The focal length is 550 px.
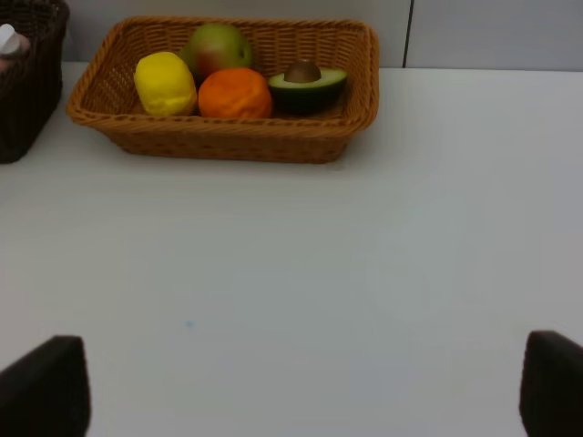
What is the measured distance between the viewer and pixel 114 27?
611mm

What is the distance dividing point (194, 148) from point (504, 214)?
0.303 m

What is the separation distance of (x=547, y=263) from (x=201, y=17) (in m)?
0.441

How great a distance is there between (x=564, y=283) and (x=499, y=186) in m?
0.118

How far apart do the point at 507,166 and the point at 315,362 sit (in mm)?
289

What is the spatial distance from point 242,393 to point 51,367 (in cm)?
31.3

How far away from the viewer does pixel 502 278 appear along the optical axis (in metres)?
0.458

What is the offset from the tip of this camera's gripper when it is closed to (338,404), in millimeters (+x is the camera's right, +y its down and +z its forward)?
(29, 98, 270)

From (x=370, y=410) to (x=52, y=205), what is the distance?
1.169 ft

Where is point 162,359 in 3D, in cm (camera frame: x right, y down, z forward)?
(-9.8, 10.4, 42.0)

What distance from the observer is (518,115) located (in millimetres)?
604

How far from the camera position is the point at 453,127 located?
59.5cm

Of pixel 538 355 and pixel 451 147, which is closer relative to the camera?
pixel 538 355

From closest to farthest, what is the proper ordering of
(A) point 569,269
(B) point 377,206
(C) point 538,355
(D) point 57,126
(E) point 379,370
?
(C) point 538,355
(E) point 379,370
(A) point 569,269
(B) point 377,206
(D) point 57,126

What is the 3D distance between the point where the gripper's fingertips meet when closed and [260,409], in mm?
289

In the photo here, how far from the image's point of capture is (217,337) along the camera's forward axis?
430 millimetres

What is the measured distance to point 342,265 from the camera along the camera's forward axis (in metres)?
0.474

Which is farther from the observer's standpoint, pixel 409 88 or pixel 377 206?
pixel 409 88

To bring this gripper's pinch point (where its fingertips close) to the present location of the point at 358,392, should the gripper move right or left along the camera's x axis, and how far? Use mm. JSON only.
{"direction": "right", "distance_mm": 44}

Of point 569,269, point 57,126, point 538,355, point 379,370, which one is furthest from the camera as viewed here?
point 57,126

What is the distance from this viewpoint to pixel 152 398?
0.399m

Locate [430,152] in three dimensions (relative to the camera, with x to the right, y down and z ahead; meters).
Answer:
(0.144, -0.073, 0.568)

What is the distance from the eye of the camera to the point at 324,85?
1.862 feet

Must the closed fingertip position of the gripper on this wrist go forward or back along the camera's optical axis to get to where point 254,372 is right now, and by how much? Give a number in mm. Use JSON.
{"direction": "forward", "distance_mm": 289}

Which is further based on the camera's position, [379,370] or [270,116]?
[270,116]

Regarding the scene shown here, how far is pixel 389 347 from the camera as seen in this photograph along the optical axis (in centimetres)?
41.9

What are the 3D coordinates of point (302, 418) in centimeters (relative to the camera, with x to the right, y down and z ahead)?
(0.8, 13.6, 38.4)
